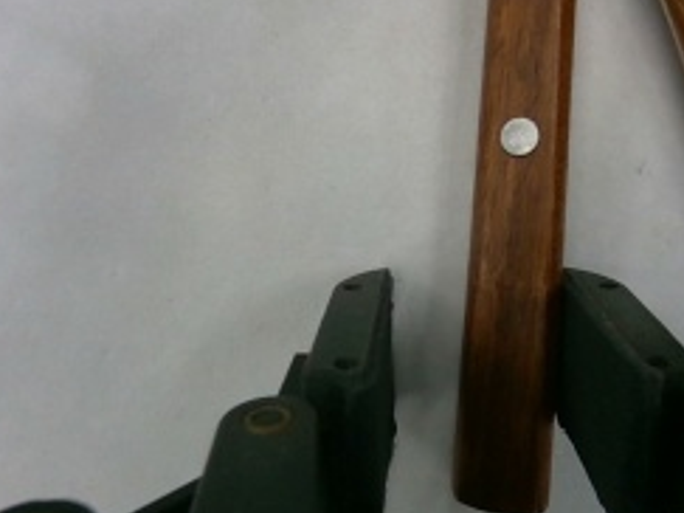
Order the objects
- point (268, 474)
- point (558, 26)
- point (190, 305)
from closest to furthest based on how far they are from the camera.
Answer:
point (268, 474) → point (558, 26) → point (190, 305)

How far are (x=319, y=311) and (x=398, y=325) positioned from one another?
0.56 inches

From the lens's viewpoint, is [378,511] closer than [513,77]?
Yes

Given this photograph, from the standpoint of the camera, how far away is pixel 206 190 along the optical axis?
11.2 cm

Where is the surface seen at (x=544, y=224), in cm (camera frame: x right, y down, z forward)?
(3.1, -0.5, 9.0)

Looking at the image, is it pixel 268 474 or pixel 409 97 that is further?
pixel 409 97

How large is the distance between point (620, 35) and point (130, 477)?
0.385 ft

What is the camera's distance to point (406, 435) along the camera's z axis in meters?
0.109

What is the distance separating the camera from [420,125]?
106mm

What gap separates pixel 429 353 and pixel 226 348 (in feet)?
0.119

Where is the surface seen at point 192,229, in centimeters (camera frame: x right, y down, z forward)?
(-2.6, -0.5, 11.3)

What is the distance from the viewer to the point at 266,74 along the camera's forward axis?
11.0cm

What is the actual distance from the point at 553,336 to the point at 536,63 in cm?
4.2

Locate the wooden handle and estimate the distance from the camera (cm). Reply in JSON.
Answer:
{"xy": [513, 235], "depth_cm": 9.1}

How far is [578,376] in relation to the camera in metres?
0.080

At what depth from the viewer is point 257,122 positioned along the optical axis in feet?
0.362

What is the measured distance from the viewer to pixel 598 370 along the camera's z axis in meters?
0.074

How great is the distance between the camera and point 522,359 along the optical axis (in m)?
0.084
